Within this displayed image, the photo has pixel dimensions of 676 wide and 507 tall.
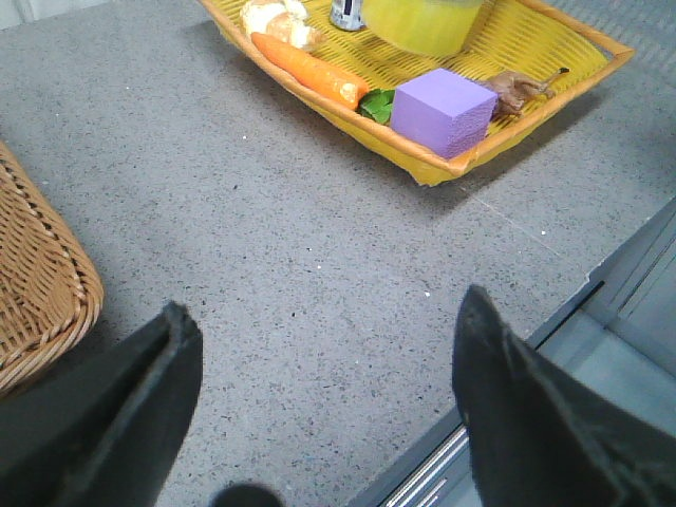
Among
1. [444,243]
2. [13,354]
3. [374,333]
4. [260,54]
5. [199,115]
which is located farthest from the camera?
[199,115]

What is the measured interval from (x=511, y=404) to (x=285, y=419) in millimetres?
236

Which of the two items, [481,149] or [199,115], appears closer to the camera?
[481,149]

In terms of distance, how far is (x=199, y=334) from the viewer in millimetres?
103

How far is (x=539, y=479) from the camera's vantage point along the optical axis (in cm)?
8.0

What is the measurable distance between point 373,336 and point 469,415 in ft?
0.793

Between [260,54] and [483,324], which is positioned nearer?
[483,324]

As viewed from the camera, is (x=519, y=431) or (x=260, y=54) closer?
(x=519, y=431)

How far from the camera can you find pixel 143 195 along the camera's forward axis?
16.67 inches

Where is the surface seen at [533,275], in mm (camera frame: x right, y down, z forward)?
(144, 33, 384)

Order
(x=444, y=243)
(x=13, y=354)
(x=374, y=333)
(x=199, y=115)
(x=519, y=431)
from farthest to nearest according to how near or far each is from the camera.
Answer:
1. (x=199, y=115)
2. (x=444, y=243)
3. (x=374, y=333)
4. (x=13, y=354)
5. (x=519, y=431)

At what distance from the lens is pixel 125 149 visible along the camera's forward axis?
462 millimetres

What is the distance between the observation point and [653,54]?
623 millimetres

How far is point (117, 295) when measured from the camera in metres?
0.355

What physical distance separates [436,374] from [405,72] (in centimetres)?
35.3

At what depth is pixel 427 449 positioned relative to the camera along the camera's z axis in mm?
313

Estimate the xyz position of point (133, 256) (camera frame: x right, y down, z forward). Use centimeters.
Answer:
(-15.0, 1.9, 38.0)

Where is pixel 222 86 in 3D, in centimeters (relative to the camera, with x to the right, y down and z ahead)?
(-12.1, -14.9, 53.8)

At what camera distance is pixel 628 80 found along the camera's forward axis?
582 mm

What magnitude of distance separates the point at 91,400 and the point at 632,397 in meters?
1.301

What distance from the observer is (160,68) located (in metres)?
0.557

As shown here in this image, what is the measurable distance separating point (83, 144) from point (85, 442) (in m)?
0.453

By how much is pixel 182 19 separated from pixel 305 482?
1.824 feet
